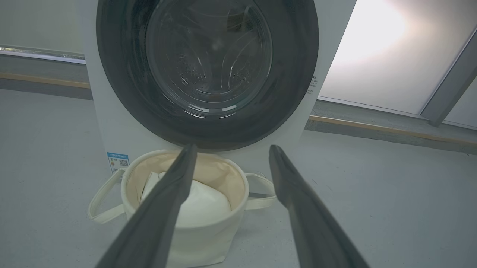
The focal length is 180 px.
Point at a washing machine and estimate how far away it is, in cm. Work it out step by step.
Position in the image: (207, 67)
Edges: (91, 88), (320, 88)
Size in pixels = 320 - 91 = 229 px
Physical size: about 60.8 cm
Depth = focal length * physical size / size in pixels = 180 * 60.8 / 229 = 47.8 cm
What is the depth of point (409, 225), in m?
0.737
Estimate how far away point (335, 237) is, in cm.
5.6
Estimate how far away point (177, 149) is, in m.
0.581
